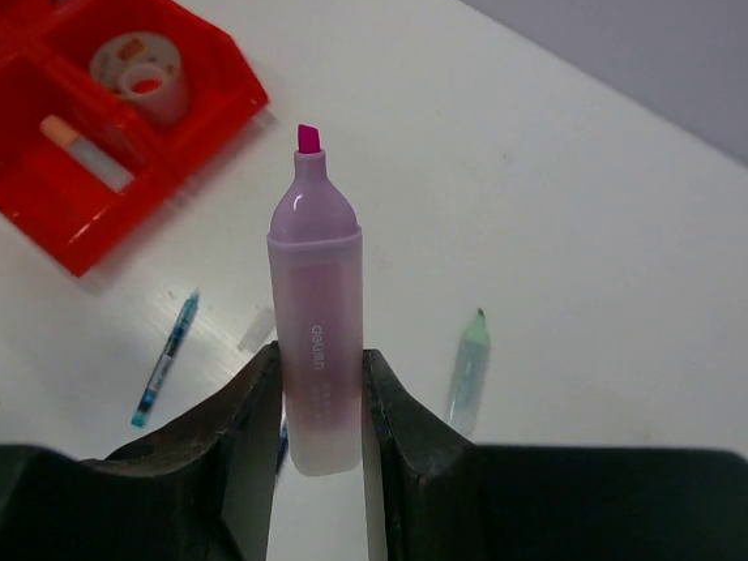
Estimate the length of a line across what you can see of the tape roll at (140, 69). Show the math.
True size ~ 9.5 cm
Edge pixels: (107, 42), (188, 98)
Apparent size = sqrt((188 - 107)**2 + (98 - 42)**2) = 98 px
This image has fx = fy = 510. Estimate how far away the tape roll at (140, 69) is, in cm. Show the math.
Depth = focal length * true size / apparent size = 510 * 9.5 / 98 = 49.4 cm
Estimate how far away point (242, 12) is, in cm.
56.8
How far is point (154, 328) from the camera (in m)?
0.433
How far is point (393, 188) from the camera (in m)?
0.484
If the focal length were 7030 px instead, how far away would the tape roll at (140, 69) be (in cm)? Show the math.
Depth = focal length * true size / apparent size = 7030 * 9.5 / 98 = 681.5 cm
